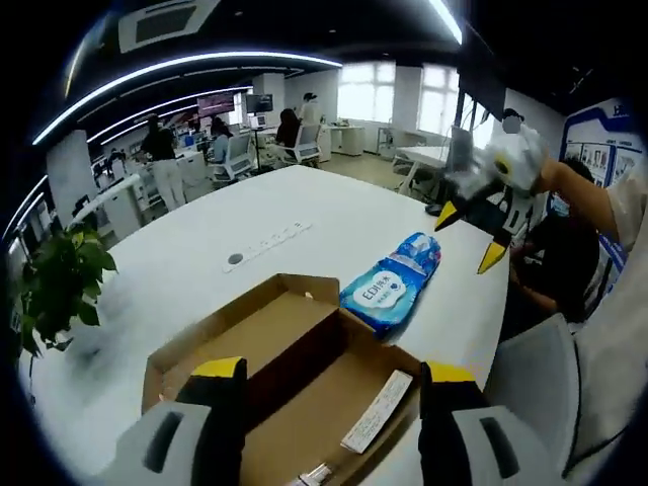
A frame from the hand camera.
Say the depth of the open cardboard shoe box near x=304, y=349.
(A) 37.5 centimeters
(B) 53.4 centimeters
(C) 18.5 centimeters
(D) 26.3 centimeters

D

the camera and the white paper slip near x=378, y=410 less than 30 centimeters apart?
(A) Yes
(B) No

A

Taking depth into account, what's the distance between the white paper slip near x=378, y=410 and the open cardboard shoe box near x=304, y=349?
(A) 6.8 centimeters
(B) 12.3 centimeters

B

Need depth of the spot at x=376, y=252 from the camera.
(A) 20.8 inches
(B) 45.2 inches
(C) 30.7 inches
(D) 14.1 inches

A

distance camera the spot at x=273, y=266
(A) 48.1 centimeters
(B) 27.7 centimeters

A

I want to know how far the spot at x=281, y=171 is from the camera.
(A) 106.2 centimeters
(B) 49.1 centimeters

A

